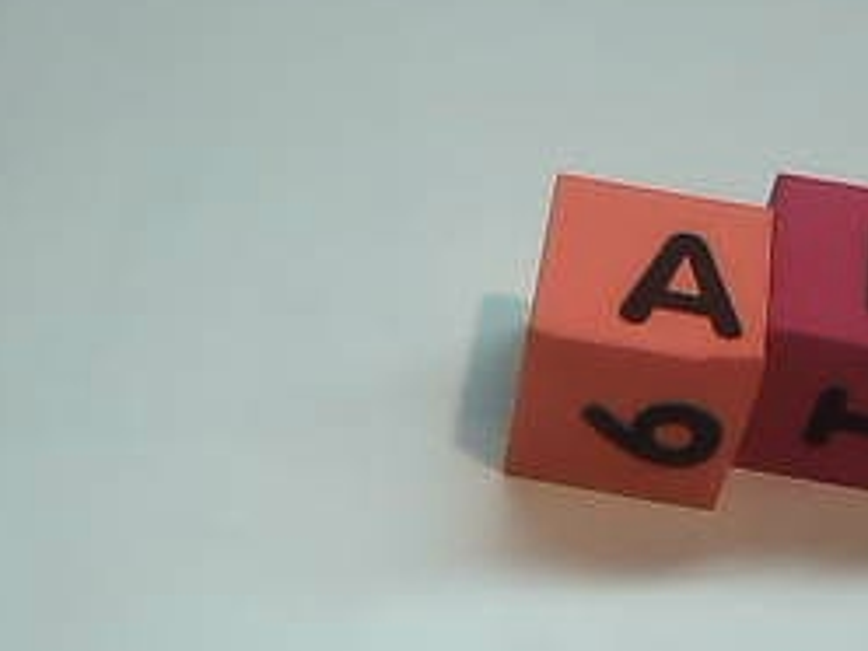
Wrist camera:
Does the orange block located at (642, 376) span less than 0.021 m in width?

no

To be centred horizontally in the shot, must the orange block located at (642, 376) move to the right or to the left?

left

